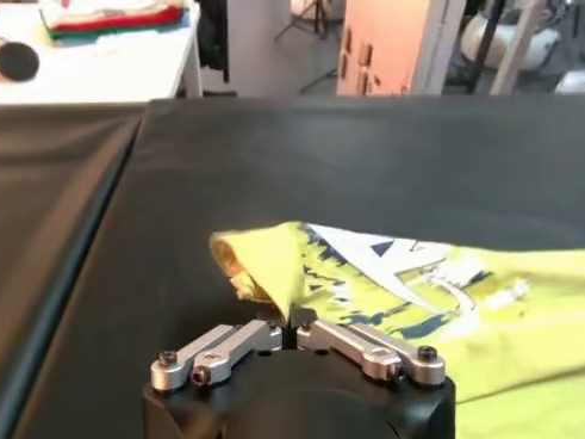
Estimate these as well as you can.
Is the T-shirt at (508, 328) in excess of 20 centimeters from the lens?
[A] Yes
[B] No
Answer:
[A] Yes
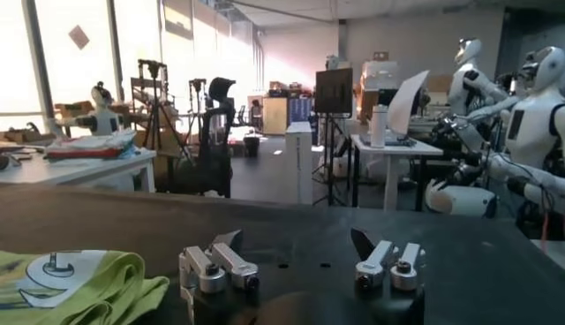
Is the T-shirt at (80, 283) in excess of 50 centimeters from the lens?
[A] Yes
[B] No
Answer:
[B] No
